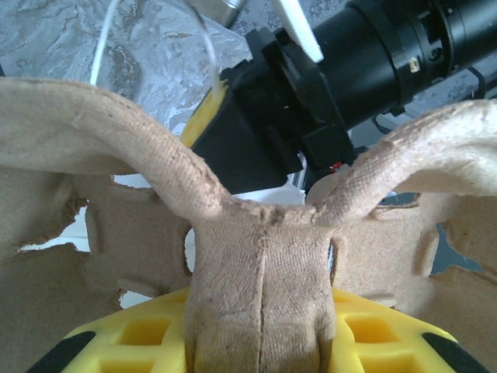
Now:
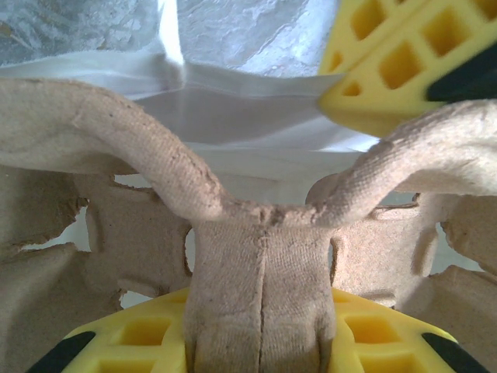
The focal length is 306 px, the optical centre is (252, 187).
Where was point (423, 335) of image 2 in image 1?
on the gripper
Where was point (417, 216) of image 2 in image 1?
moved
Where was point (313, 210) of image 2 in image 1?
moved
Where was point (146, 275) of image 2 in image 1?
moved
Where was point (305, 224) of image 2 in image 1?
moved
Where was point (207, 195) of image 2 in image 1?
moved
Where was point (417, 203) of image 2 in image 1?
moved
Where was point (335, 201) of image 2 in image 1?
moved
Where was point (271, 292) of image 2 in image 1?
moved
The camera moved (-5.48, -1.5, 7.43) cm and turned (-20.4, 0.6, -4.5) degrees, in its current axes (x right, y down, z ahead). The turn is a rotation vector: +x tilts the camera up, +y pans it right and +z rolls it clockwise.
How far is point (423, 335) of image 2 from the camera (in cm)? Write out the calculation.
In image 1: it moves with the camera, so can't triangulate
Estimated depth ≈ 6.1 cm
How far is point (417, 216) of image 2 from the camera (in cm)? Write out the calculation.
In image 1: it moved, so can't triangulate
Estimated depth ≈ 9.4 cm
